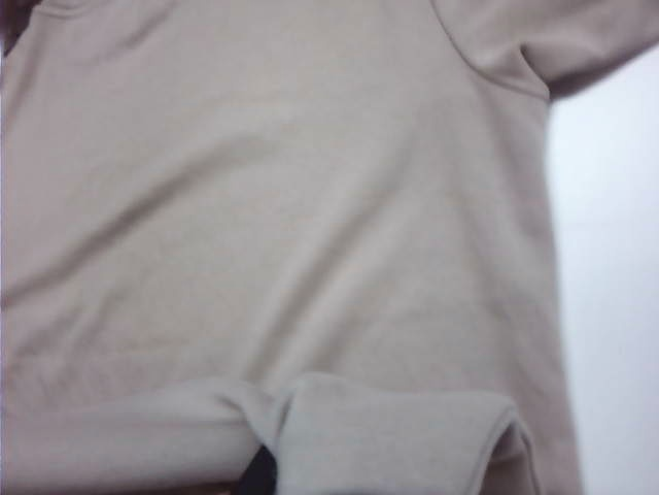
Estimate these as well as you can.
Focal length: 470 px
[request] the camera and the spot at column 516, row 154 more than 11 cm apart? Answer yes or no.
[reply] Yes.
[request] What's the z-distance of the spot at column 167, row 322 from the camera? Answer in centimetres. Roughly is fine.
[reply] About 29 cm.
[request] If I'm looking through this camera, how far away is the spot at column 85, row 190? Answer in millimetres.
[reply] About 353 mm.
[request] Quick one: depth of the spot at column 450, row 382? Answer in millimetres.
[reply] About 199 mm.
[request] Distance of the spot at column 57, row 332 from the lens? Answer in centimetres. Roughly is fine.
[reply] About 34 cm.
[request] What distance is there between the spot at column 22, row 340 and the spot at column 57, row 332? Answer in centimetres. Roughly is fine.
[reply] About 4 cm.
